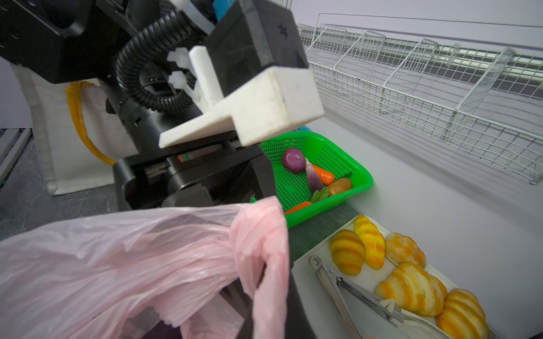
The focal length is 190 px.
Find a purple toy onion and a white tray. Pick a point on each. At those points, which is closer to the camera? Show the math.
Purple toy onion: at (293, 156), depth ≈ 57.0 cm
White tray: at (321, 312), depth ≈ 30.1 cm
Compare the depths: 30.1 < 57.0
Closer: white tray
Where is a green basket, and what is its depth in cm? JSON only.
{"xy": [319, 150], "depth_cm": 63.9}
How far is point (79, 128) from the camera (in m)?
0.30
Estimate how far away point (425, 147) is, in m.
0.43
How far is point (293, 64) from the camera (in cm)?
6.9
